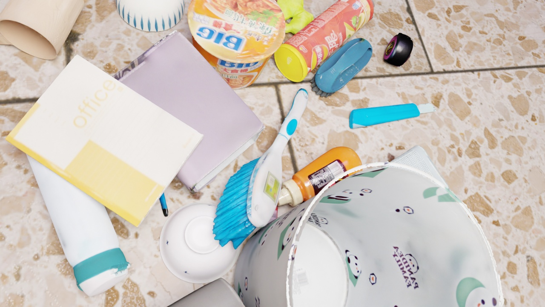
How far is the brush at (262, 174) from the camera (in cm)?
59.8
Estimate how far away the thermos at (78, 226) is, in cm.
52.1
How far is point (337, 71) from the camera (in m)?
0.67
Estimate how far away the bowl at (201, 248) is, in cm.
54.3
